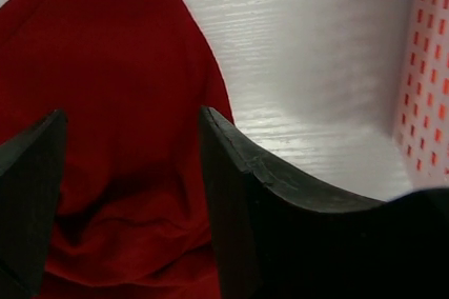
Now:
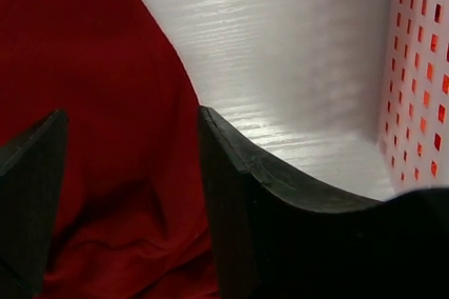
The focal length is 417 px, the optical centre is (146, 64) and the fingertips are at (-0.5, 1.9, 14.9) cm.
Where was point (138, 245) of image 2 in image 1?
[159, 224]
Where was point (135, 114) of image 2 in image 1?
[164, 96]
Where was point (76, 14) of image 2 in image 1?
out of view
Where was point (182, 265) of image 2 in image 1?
[201, 246]
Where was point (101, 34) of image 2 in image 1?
[136, 19]
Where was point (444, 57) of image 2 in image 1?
out of view
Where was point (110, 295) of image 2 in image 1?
[131, 271]
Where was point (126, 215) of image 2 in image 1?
[150, 194]
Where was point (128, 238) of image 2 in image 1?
[151, 216]
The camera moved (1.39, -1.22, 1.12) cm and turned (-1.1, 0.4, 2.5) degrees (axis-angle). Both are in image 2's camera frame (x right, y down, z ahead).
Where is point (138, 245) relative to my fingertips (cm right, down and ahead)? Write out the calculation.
Match in image 1: (159, 224)
Lens distortion: small
Without the rotation = (159, 224) rotated by (1.1, -0.4, -2.5) degrees = (163, 214)
Shift in y = 214 − 245 = -31 px
Pixels from centre = 214 − 64 = 150 px
Depth = (focal length × move down − pixels from centre × move ahead) ÷ shift = (417 × (-1.22) − 150 × 1.12) ÷ (-31) = (-508.74 − 168) ÷ (-31) = -676.74 ÷ (-31) = 21.8 cm
Right of the camera = (x − centre x) × depth ÷ focal length = (138 − 146) × 21.8 ÷ 417 = -0.4 cm
Down from the camera = (y − centre y) × depth ÷ focal length = (245 − 64) × 21.8 ÷ 417 = 9.5 cm
Offset = (right, down, depth) − fingertips = (-0.4, 9.5, 21.8) − (-0.5, 1.9, 14.9) = (0.1, 7.6, 6.9) cm
Would the fingertips close on that exact spot? no
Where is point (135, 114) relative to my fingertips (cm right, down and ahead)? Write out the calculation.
Match in image 1: (164, 96)
Lens distortion: small
Without the rotation = (164, 96) rotated by (1.1, -0.4, -2.5) degrees = (162, 87)
Shift in x = 162 − 135 = 27 px
Pixels from centre = 162 − 146 = 16 px
Depth = (focal length × move right − pixels from centre × move ahead) ÷ shift = (417 × 1.39 − 16 × 1.12) ÷ 27 = (579.63 − 17.92) ÷ 27 = 561.71 ÷ 27 = 20.8 cm
Right of the camera = (x − centre x) × depth ÷ focal length = (135 − 146) × 20.8 ÷ 417 = -0.5 cm
Down from the camera = (y − centre y) × depth ÷ focal length = (114 − 64) × 20.8 ÷ 417 = 2.5 cm
Offset = (right, down, depth) − fingertips = (-0.5, 2.5, 20.8) − (-0.5, 1.9, 14.9) = (0.0, 0.6, 5.9) cm
Would the fingertips close on that exact spot? no
